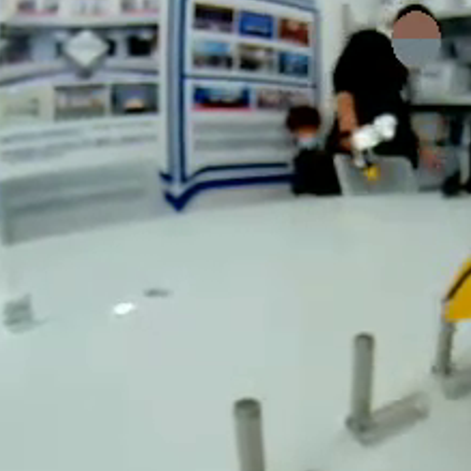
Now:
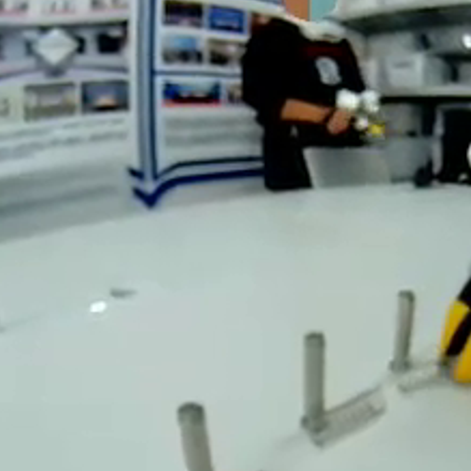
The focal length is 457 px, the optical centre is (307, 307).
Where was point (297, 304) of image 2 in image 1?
[336, 307]
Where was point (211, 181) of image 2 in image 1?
[240, 186]
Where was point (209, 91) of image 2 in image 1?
[239, 96]
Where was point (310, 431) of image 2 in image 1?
[356, 431]
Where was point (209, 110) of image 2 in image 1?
[239, 115]
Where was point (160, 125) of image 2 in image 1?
[189, 129]
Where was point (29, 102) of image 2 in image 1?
[58, 102]
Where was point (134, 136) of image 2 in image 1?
[163, 139]
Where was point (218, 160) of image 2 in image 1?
[247, 165]
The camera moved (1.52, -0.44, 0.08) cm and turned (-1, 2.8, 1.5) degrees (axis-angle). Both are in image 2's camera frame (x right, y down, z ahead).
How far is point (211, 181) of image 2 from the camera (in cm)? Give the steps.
Same point in image 1: (240, 186)
Lens distortion: too large to triangulate
Estimated depth: about 244.0 cm
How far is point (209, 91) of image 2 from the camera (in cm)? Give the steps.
Same point in image 1: (239, 96)
Lens distortion: too large to triangulate
Estimated depth: about 226.5 cm
